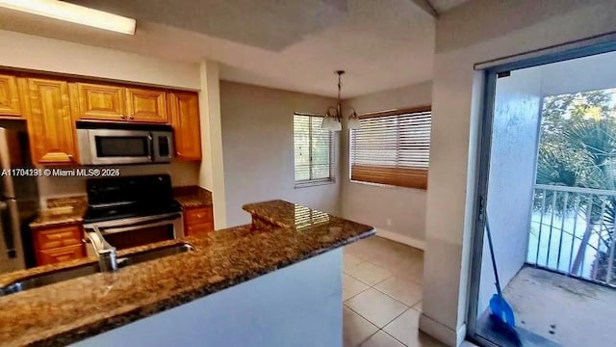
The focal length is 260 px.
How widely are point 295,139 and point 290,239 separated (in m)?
3.27

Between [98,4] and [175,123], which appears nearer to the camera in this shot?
[98,4]

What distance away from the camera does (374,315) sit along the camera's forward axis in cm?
230

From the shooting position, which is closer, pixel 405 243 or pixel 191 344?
pixel 191 344

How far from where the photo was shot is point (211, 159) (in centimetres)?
275

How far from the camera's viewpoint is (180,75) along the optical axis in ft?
8.73

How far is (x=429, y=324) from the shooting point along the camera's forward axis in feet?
6.70

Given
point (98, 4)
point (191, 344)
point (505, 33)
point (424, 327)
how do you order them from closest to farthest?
point (191, 344)
point (98, 4)
point (505, 33)
point (424, 327)

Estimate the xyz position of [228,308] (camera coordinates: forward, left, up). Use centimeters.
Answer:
(94, 29, -49)

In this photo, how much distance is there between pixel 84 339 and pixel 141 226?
201 centimetres

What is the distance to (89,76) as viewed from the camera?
2.29 metres

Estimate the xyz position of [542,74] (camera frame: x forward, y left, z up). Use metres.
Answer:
(2.62, -2.37, 1.00)

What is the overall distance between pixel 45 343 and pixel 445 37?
234 cm

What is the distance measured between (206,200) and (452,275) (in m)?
2.40

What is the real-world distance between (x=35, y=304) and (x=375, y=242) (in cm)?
391

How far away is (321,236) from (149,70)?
246 centimetres

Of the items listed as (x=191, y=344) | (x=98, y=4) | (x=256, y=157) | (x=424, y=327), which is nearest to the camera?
(x=191, y=344)

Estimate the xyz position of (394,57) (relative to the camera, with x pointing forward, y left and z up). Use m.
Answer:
(2.58, -0.86, 1.16)

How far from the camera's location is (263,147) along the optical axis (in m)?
3.86

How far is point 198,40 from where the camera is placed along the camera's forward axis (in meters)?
2.13

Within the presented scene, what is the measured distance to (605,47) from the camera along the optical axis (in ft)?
4.21

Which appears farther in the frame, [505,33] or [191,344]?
[505,33]

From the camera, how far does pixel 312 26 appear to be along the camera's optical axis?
1.16 metres
